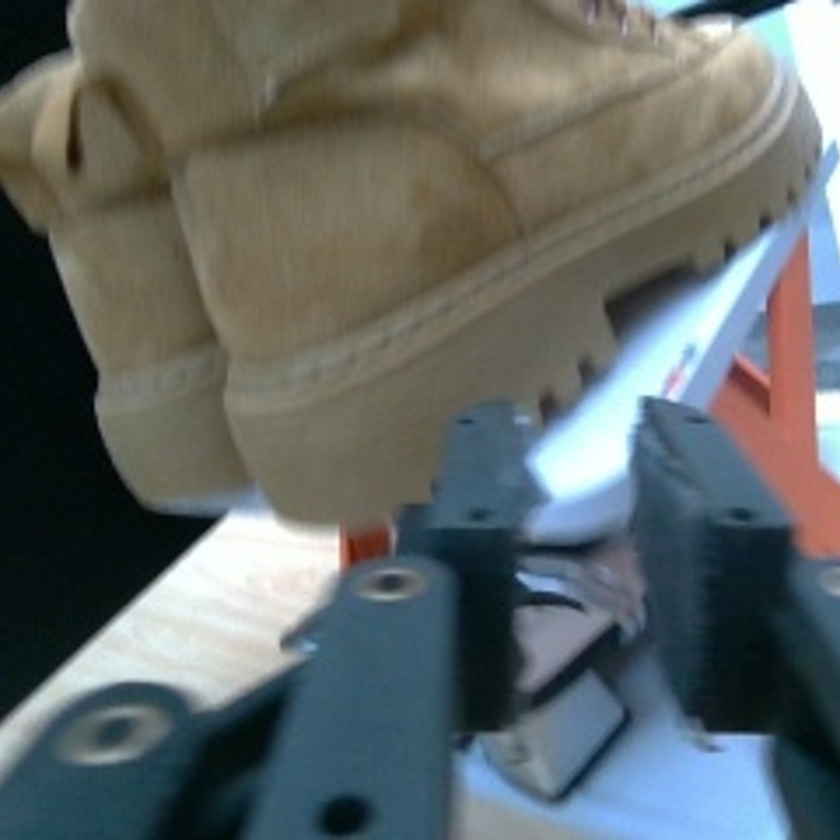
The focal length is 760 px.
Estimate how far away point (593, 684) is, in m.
0.299
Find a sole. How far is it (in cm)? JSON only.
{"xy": [341, 411], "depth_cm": 20.9}
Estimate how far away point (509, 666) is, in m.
0.082
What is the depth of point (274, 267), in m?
0.208
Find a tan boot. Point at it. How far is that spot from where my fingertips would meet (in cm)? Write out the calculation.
Where the fingertips would meet: at (572, 463), depth ≈ 11.2 cm
Tan boot: at (470, 162), depth ≈ 20.4 cm
Ahead = object depth − fingertip depth = 20.4 − 11.2 = 9.2 cm
Right of the fingertips ≈ -2.0 cm
Down from the fingertips ≈ -7.5 cm
Straight-line distance = √(ahead² + right² + down²) = √(9.2² + (-2.0)² + (-7.5)²) = 12.0 cm
